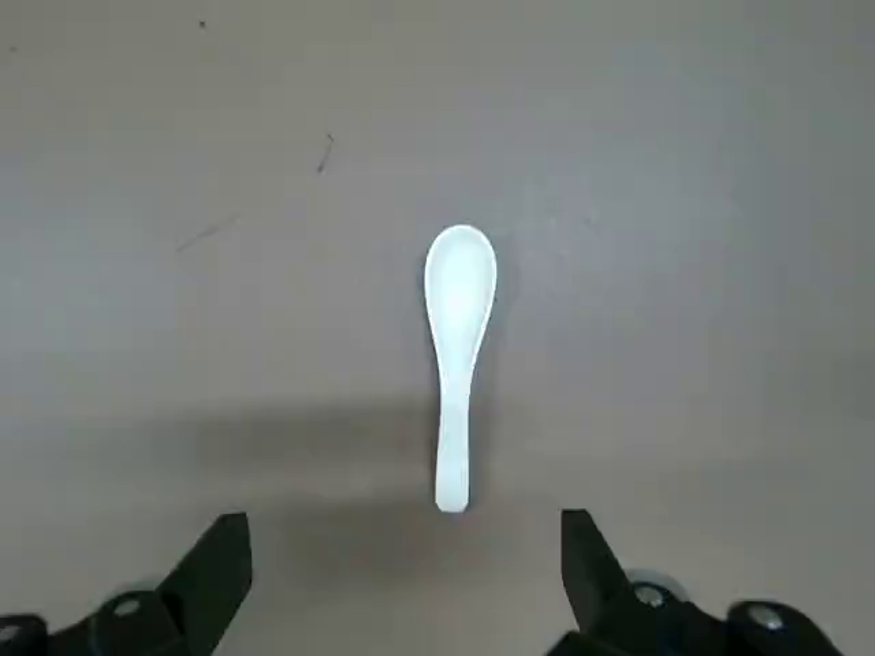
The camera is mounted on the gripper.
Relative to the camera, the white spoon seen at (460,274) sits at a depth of 261mm.
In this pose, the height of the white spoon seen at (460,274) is 18mm.
